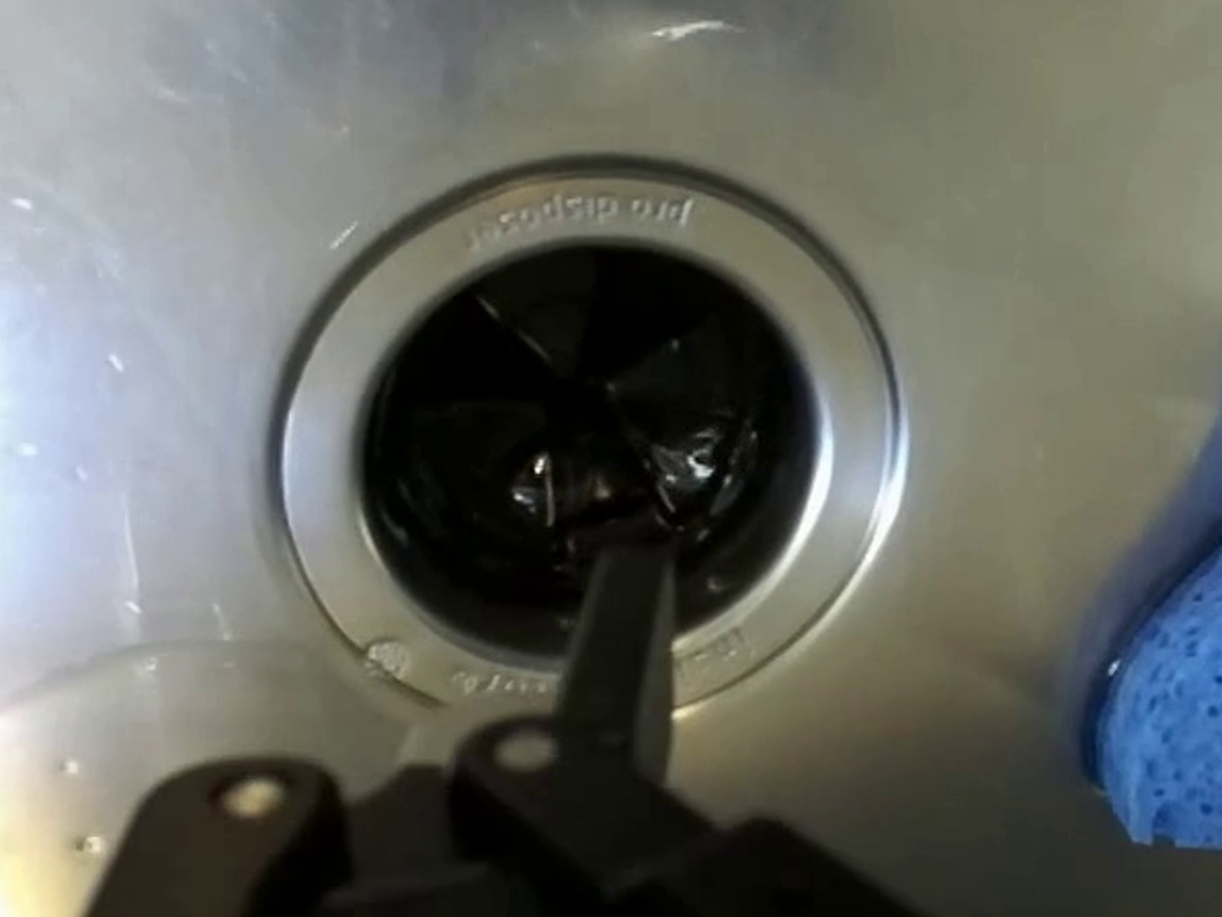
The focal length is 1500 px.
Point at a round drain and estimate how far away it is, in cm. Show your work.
Position in the image: (593, 378)
Edges: (283, 433), (897, 438)
Span in the image = sqrt((897 - 283)^2 + (438 - 433)^2) = 614 px
True span: about 11.6 cm
Distance from the camera = focal length * true span / span in the image = 1500 * 11.6 / 614 = 28.3 cm
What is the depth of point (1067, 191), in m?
0.284
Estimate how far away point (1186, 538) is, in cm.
32.7
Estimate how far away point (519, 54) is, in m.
0.248
